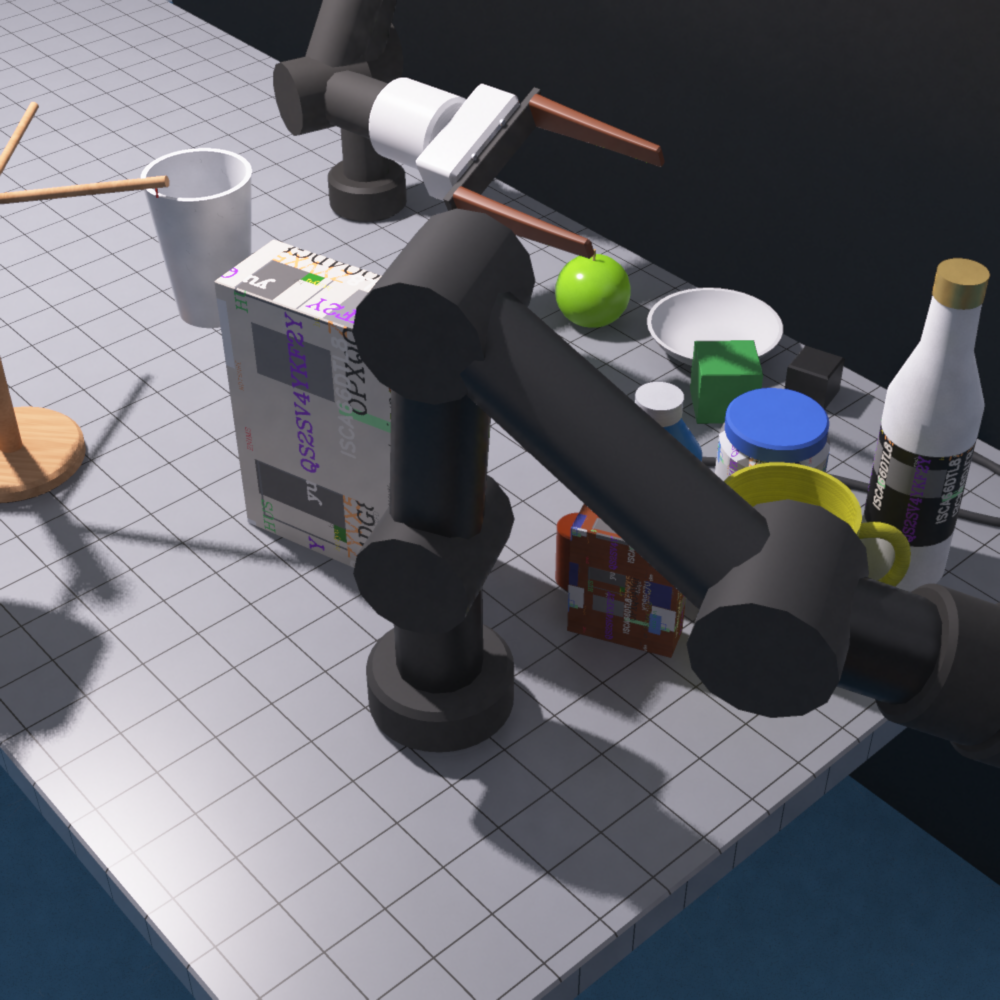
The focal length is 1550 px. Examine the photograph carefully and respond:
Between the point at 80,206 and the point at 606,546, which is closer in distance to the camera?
the point at 606,546

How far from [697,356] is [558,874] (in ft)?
1.509

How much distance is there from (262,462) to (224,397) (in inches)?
7.19

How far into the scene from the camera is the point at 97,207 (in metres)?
1.447

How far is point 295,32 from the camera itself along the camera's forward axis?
2.140m

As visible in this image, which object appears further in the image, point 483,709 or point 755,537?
point 483,709

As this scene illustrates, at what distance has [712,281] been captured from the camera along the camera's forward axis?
1.718 m

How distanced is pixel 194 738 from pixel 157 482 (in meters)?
0.255

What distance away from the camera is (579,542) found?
962 millimetres

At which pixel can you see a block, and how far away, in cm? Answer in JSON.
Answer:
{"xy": [722, 376], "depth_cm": 115.9}

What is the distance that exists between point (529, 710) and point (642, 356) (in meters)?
0.398

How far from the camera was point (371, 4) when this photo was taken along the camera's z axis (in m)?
1.144

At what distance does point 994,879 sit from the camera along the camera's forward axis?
1794mm

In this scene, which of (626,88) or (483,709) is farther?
(626,88)

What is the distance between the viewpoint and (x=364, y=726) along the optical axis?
3.122 ft

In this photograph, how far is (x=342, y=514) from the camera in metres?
1.035

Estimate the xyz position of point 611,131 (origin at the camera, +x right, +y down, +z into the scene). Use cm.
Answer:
(7.6, -25.1, 105.5)

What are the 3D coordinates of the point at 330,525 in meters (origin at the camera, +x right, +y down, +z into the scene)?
(-0.115, 0.017, 1.049)
